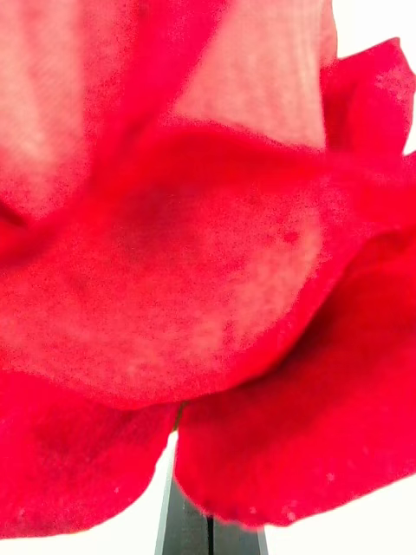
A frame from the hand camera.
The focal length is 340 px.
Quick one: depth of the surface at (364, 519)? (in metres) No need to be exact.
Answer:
Somewhere near 0.30 m.
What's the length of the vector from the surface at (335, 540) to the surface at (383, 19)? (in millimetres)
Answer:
About 415 mm apart.
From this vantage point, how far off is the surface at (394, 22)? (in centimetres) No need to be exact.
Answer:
The depth is 23 cm.
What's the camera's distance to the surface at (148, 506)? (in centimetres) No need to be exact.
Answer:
Close to 30 cm.
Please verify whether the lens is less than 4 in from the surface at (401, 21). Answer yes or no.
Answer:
No
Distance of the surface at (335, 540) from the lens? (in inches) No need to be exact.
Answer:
Its depth is about 12 in.
